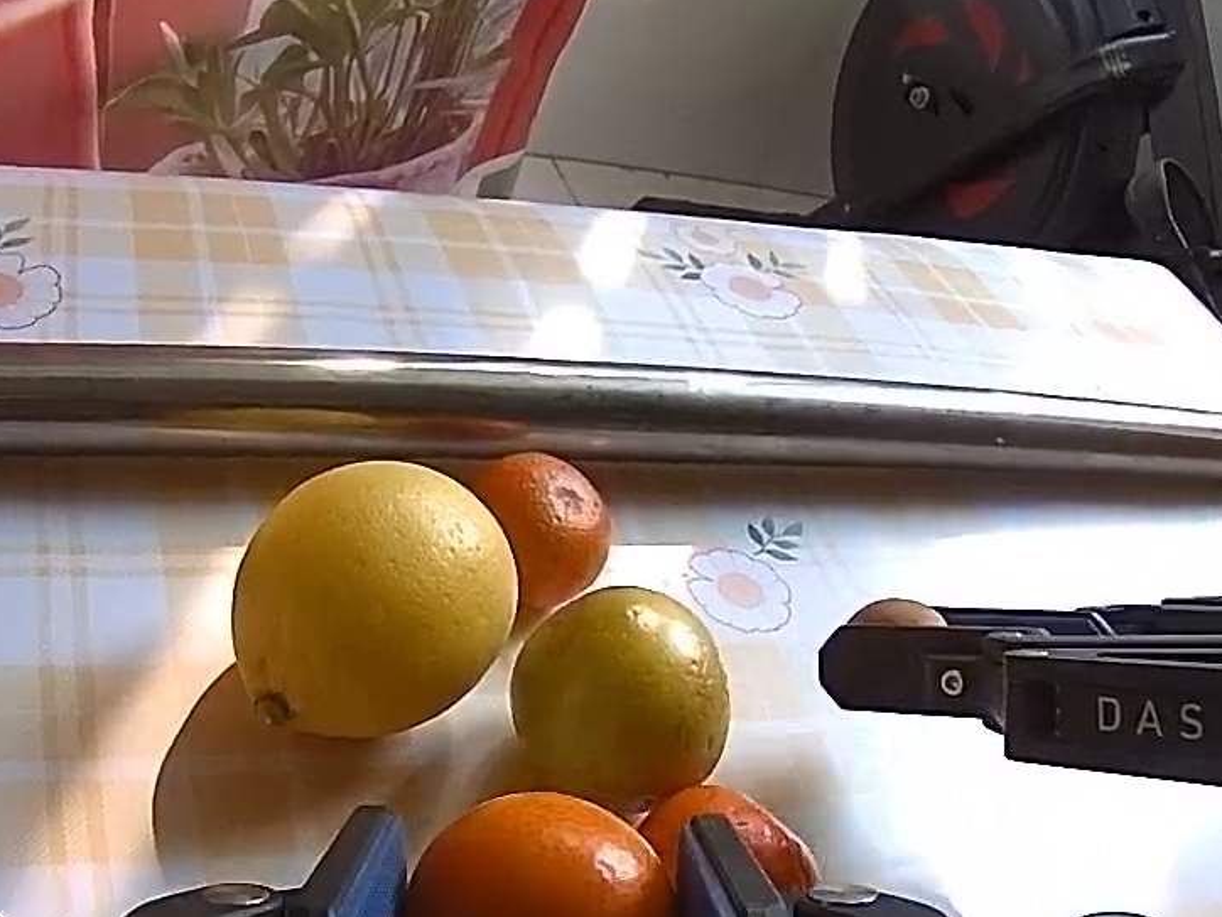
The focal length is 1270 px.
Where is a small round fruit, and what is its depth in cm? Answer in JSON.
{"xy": [373, 596], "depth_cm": 23.7}
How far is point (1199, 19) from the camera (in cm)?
98.6
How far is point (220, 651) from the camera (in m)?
0.272
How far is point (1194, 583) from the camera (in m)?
0.407
